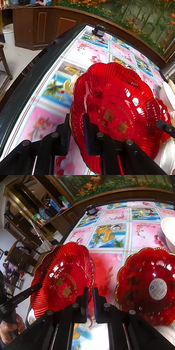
**the depth at the surface at (75, 56)? Round it.**
28 cm

**Distance from camera to the surface at (110, 71): does it exceed 30 cm? Write 1 for yes and 0 for no.**
0

**Depth estimate for the tabletop at pixel (91, 51), please. Round it.**
33 cm

**Which of the surface at (28, 38) and the surface at (135, 68) is at the greater distance from the camera?**
the surface at (28, 38)

**Taking 10 cm as the threshold, is the surface at (56, 141) beyond it from the camera? Write 1 for yes and 0 for no.**
0

**For this image, is the surface at (55, 128) less than 32 cm away from the camera? Write 1 for yes and 0 for no.**
1

**What depth does the camera see the surface at (28, 83) at? Round it.**
18 cm

